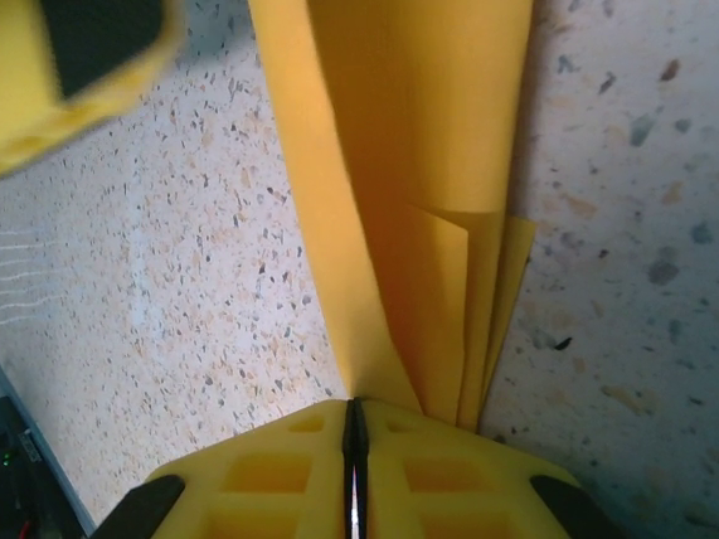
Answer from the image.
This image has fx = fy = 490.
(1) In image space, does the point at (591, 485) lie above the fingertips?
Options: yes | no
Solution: no
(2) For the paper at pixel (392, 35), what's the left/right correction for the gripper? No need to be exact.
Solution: Right 5 mm
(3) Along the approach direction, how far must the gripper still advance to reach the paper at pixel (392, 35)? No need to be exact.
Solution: 13 mm
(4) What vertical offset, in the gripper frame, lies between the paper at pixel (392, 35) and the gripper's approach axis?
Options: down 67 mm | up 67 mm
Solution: up 67 mm
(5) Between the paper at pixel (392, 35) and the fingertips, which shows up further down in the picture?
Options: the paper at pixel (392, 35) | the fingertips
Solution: the fingertips
